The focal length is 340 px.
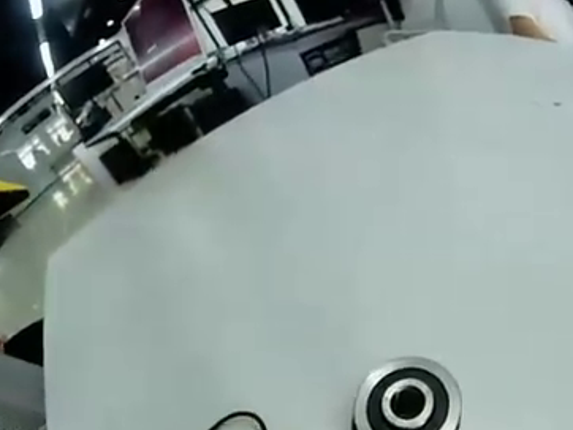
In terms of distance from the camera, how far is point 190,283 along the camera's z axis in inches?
9.26

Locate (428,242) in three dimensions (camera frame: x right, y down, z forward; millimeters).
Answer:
(86, 13, 189)

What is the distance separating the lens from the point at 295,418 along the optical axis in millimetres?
127

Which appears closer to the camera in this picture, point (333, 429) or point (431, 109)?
point (333, 429)

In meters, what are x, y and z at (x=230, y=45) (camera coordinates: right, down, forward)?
(-0.365, -1.334, 2.321)

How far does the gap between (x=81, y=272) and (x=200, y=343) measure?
0.241 m

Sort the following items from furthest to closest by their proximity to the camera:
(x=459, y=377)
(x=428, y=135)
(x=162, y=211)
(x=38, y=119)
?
(x=38, y=119), (x=162, y=211), (x=428, y=135), (x=459, y=377)

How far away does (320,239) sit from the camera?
225 millimetres

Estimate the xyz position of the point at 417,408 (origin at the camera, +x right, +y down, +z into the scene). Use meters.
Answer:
(0.049, 0.064, 0.097)

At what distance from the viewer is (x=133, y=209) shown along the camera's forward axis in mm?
423

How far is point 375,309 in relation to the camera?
0.536 ft

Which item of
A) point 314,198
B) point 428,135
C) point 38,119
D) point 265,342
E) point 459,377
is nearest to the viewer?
point 459,377

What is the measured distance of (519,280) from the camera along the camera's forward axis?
5.67 inches

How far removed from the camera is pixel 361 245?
206 millimetres

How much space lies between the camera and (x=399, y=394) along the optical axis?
10.4cm

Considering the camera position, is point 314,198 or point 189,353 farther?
point 314,198

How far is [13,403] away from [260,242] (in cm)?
25.0

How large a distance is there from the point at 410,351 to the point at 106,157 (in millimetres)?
4131

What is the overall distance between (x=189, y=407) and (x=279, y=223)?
15.2 cm

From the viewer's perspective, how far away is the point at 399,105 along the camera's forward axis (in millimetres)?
389

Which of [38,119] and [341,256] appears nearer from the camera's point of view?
[341,256]

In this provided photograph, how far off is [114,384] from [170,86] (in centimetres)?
53.9

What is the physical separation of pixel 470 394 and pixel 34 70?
529.5 cm
